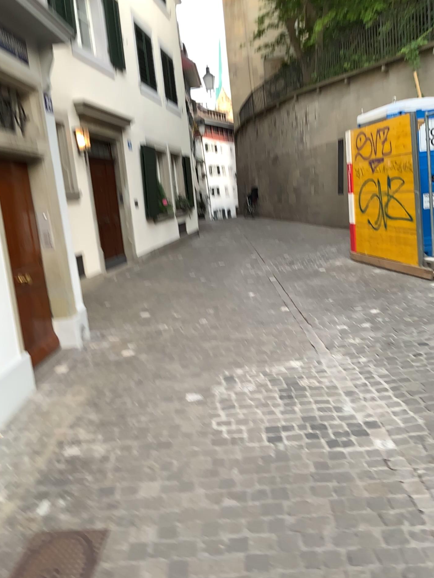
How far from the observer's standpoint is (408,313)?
4.99 m

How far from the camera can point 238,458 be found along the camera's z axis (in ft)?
8.91

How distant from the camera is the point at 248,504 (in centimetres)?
233

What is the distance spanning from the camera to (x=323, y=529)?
2.14m

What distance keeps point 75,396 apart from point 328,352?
2.10m

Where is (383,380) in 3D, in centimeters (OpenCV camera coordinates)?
(121, 66, 356)

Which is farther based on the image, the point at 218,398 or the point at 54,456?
the point at 218,398

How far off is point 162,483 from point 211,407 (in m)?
0.87

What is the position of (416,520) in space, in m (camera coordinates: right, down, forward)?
(0.87, 1.01, 2.16)

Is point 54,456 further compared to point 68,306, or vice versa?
point 68,306

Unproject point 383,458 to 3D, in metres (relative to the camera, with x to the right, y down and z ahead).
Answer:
(0.88, 0.90, 2.61)

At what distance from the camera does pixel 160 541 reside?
214 centimetres

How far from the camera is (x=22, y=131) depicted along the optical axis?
420 centimetres

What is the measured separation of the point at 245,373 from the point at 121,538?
6.25ft

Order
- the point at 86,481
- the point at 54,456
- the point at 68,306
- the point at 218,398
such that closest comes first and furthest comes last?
the point at 86,481 → the point at 54,456 → the point at 218,398 → the point at 68,306

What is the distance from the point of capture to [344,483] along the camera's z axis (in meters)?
2.43

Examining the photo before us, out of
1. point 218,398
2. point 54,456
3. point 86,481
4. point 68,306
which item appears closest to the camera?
point 86,481

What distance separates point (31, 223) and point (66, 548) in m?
3.07

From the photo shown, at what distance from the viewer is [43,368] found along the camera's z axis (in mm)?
4244

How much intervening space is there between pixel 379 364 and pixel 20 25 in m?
4.08

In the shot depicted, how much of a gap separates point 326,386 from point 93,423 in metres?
1.63

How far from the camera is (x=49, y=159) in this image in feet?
15.1
